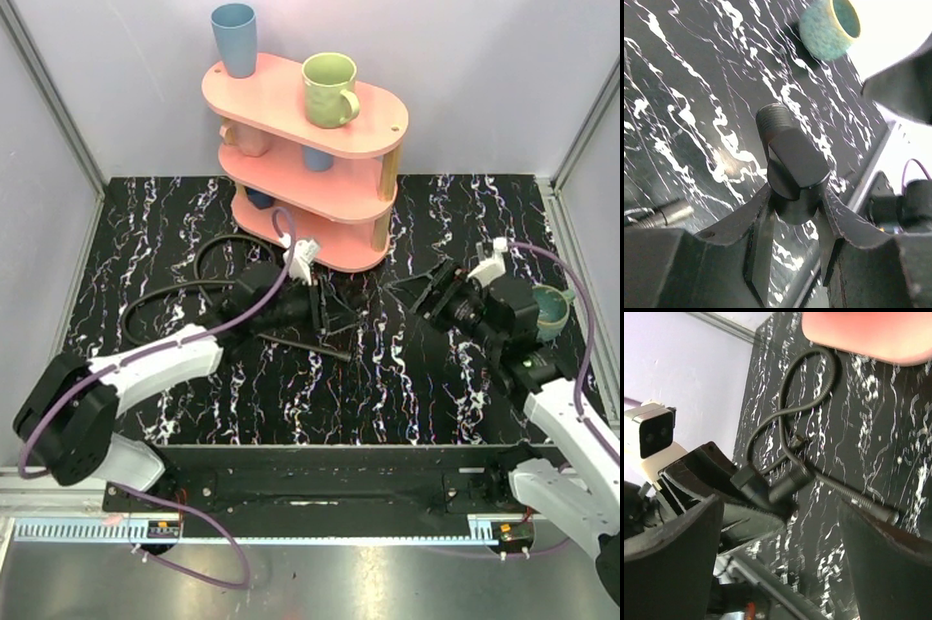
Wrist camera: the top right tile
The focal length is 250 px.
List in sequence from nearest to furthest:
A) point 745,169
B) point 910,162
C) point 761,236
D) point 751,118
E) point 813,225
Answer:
point 761,236 → point 745,169 → point 751,118 → point 813,225 → point 910,162

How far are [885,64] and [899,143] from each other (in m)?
0.209

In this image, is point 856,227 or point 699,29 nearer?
point 856,227

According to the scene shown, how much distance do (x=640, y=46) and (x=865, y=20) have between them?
1.596ft

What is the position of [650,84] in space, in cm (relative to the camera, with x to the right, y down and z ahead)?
(-13.8, -7.5, 28.3)

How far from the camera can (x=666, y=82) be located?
29.5cm

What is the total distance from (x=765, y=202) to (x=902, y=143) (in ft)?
2.165

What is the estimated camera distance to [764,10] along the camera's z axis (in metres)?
0.425

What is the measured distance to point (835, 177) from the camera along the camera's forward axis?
450 millimetres

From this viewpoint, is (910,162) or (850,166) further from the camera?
(910,162)

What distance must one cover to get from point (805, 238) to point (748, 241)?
12.91 inches

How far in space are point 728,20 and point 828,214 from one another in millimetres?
363

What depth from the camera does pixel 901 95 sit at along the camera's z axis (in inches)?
7.23

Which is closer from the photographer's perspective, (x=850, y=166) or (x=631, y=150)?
(x=631, y=150)

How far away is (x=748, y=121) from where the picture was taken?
355 millimetres

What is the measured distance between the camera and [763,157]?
357 millimetres

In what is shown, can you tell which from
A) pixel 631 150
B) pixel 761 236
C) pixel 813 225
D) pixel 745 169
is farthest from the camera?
pixel 813 225

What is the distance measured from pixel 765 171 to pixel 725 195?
2.68 inches

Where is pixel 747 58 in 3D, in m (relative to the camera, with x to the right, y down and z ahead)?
(-0.045, -0.142, 0.378)

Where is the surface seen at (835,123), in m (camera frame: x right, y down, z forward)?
(0.113, -0.061, 0.486)

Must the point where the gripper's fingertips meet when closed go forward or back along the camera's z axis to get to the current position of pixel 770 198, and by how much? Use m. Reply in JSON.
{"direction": "back", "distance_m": 0.029}

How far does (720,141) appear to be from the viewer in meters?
0.320

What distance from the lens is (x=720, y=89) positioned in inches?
13.30

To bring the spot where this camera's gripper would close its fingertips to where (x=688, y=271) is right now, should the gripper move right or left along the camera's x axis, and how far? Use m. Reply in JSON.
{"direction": "left", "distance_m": 0.022}

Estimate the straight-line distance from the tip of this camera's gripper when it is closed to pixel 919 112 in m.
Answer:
0.126

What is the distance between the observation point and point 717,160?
0.313m

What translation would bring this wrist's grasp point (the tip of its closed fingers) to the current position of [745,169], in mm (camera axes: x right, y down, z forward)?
(-53, 0, 187)
